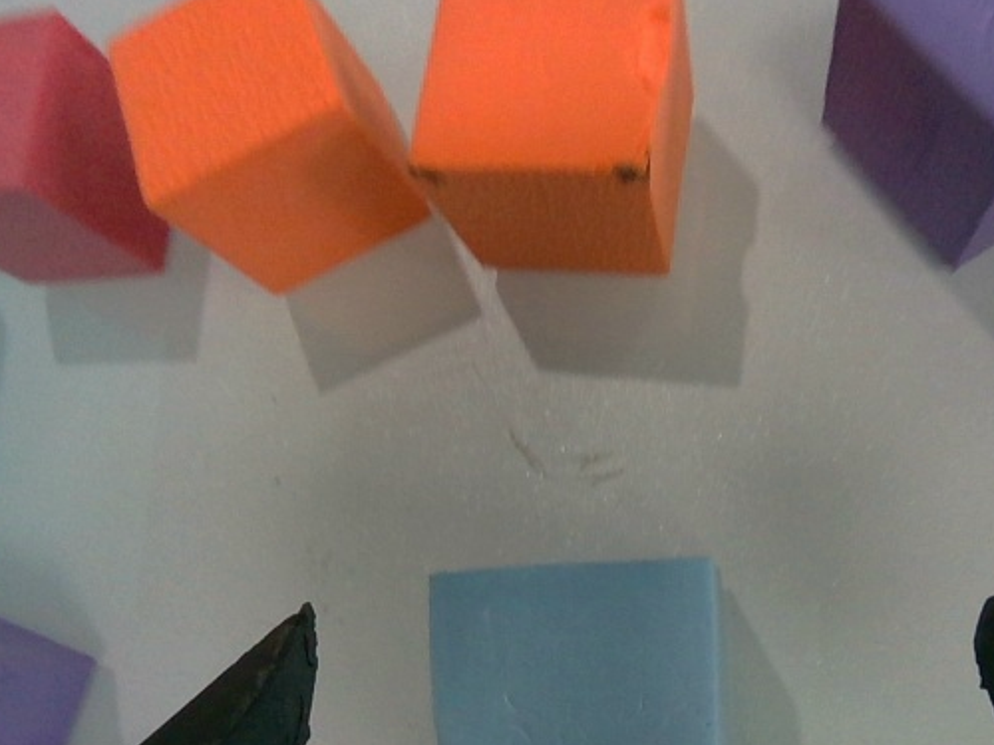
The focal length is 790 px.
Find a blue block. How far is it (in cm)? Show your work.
Position in the image: (581, 726)
Edge pixels: (438, 739), (722, 722)
Apparent size = √((722 − 438)² + (739 − 722)²) = 285 px
True size ≈ 5.6 cm
Distance from the camera = focal length × true size ÷ apparent size = 790 × 5.6 ÷ 285 = 15.5 cm
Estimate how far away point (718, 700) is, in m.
0.15
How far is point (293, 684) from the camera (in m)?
0.09
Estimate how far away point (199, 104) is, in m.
0.21
